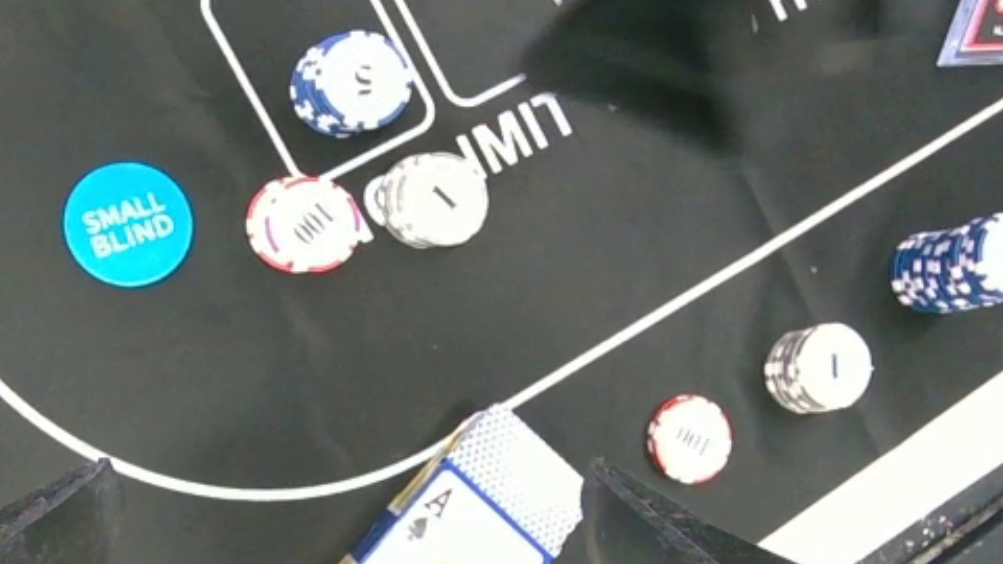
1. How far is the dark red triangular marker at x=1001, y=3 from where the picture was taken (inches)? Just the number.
16
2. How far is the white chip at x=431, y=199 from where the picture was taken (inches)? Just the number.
14
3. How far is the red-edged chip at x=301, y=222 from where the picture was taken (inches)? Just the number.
14
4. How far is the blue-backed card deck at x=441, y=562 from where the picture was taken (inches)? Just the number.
13
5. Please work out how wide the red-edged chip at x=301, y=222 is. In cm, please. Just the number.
5
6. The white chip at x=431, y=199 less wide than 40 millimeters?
no
